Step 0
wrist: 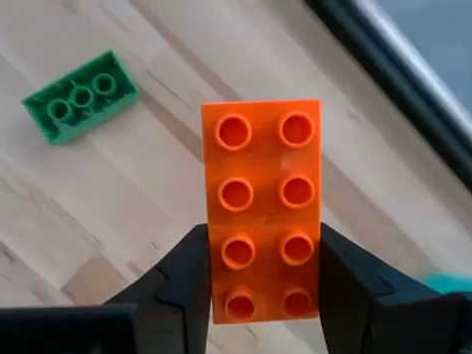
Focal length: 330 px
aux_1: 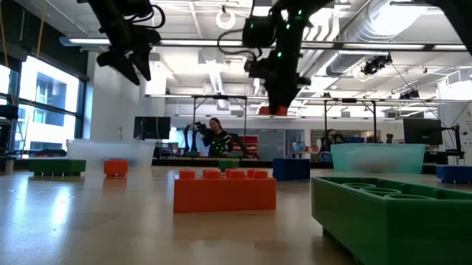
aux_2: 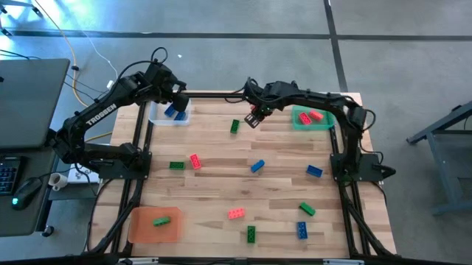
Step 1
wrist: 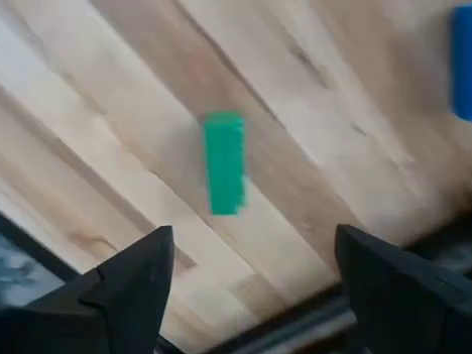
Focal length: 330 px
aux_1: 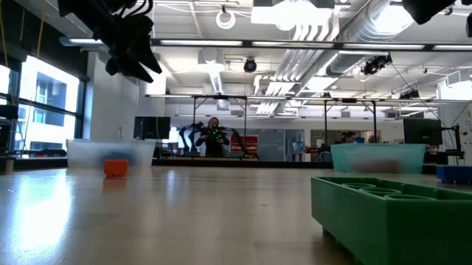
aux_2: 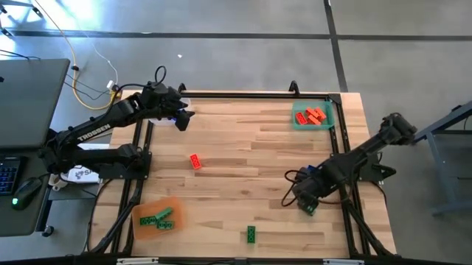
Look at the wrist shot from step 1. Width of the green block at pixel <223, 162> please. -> Somewhere near 2.5 cm.
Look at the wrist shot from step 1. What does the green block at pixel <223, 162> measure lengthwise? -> Maybe 7.2 cm.
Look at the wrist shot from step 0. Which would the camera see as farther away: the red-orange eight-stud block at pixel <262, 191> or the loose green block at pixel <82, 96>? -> The loose green block is further.
